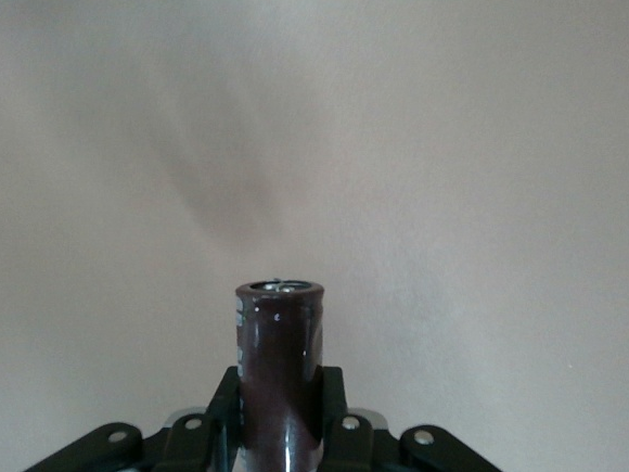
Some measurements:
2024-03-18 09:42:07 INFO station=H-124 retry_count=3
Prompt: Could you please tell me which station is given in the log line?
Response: H-124

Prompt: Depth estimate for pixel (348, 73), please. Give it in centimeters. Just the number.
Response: 22.0

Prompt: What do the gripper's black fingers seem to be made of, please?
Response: Black plastic, apparently

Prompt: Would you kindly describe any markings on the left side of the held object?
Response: Pale, light-coloured printed markings

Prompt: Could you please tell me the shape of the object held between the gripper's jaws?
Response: It is an upright cylinder.

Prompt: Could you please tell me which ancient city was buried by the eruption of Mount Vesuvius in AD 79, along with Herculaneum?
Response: Pompeii

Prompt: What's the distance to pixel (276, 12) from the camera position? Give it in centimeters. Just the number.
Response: 21.0

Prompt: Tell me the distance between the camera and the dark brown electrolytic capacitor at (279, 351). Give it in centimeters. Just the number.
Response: 12.4

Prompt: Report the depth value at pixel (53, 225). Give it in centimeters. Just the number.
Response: 23.8

